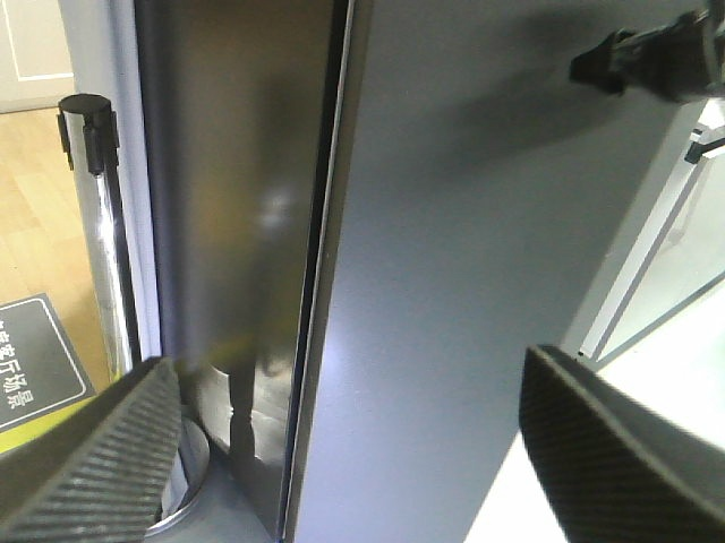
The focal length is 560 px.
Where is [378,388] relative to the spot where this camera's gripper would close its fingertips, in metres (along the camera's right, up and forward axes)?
(0.035, -0.134, 0.533)

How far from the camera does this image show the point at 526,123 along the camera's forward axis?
53.5 cm

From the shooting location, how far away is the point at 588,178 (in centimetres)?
64.4

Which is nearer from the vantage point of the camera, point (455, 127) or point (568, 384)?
point (568, 384)

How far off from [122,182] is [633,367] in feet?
5.661

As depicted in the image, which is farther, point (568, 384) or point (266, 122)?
point (266, 122)

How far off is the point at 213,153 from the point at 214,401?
0.684 meters

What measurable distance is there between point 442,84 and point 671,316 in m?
2.025

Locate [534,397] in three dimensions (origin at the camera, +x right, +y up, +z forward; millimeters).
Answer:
(38, -31, 115)

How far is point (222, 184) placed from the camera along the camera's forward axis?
31.67 inches

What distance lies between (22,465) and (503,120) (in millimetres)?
501

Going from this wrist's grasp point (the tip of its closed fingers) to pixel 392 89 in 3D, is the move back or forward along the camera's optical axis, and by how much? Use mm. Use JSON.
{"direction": "forward", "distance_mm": 309}

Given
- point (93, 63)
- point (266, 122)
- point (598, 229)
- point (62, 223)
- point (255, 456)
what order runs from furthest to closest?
point (62, 223)
point (255, 456)
point (93, 63)
point (598, 229)
point (266, 122)

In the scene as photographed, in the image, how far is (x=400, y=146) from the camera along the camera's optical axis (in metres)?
0.466

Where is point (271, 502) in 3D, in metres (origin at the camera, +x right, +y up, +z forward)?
(-0.159, -0.523, 1.154)

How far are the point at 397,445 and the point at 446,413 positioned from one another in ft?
0.283

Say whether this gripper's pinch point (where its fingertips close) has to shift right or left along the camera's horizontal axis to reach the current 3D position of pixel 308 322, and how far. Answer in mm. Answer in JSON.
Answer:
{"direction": "left", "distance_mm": 46}

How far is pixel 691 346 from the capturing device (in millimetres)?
2039

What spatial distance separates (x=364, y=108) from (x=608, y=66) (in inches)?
10.31

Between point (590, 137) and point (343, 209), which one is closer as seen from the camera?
point (343, 209)

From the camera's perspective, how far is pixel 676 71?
1.577 ft

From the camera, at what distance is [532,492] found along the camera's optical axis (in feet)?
4.596

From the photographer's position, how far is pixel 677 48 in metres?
0.475

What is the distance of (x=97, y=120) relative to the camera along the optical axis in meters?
0.764

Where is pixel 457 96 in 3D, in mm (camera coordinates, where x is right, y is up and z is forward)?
(91, 127, 472)

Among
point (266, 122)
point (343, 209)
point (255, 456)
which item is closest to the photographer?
point (343, 209)

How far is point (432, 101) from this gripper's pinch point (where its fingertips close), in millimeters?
377
